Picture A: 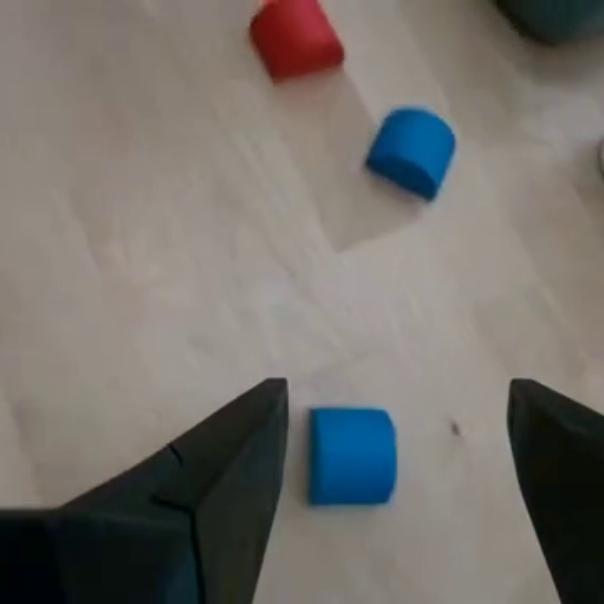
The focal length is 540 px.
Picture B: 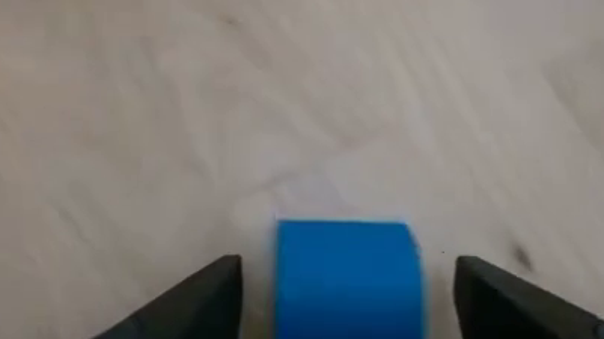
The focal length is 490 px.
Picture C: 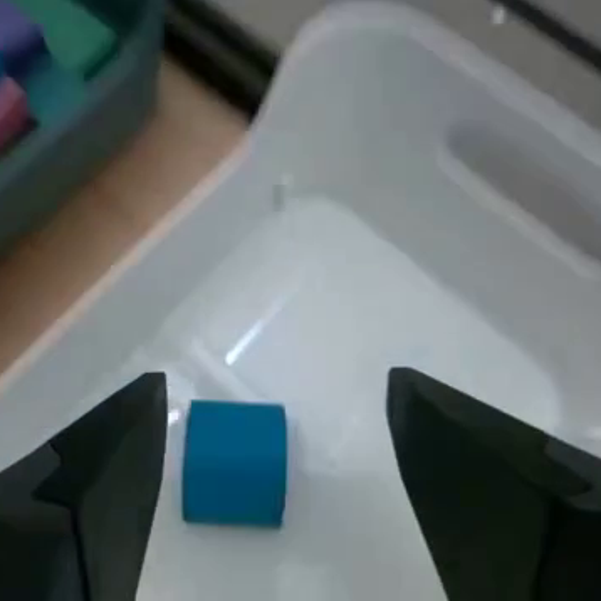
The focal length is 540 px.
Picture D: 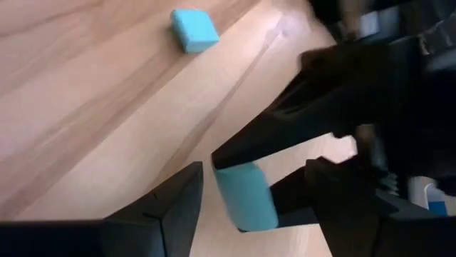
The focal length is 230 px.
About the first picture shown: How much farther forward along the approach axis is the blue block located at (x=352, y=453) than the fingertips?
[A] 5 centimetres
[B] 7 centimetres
B
